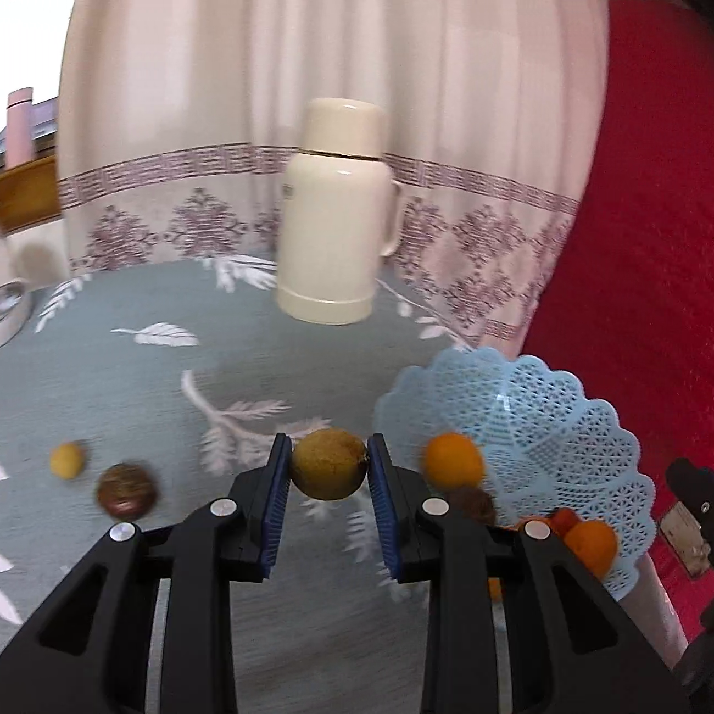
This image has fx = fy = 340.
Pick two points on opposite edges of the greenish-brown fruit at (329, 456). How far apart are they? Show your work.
Physical size ≈ 2.7 cm
Endpoints: (321, 501), (335, 427)
Apparent size = √((335 − 321)² + (501 − 427)²) = 75 px
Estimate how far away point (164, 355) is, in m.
0.298
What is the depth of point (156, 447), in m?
0.218
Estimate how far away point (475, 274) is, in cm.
71.8
